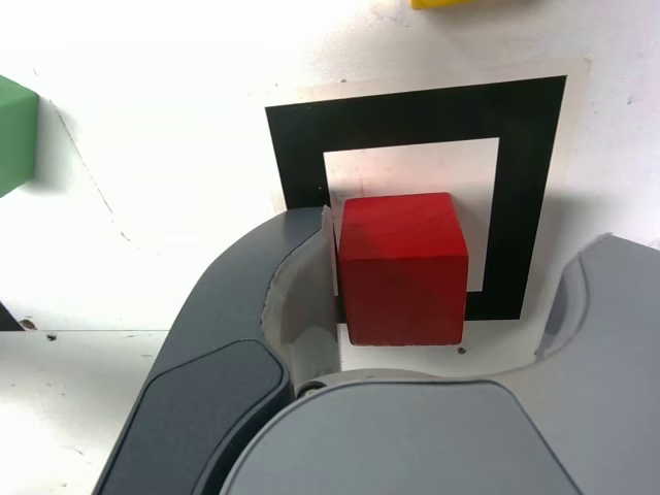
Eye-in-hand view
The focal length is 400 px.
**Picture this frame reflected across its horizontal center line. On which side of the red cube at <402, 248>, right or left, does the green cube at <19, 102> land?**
left

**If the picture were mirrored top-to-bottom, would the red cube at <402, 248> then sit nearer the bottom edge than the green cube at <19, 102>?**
no

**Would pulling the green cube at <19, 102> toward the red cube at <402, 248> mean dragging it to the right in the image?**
yes

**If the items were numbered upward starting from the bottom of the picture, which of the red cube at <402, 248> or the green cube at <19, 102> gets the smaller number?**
the red cube

